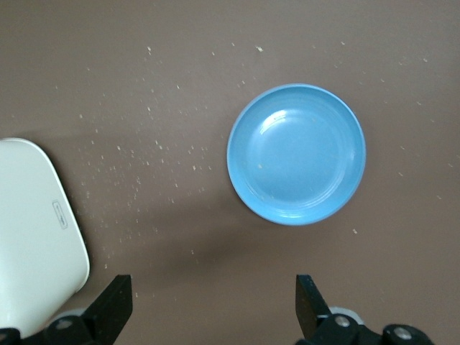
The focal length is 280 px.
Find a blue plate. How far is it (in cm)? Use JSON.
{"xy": [297, 154], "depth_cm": 40.9}
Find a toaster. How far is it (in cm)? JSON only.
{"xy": [37, 231], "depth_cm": 30.8}
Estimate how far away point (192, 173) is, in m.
0.41
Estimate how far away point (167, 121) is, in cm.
39.8
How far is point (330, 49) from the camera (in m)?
0.40
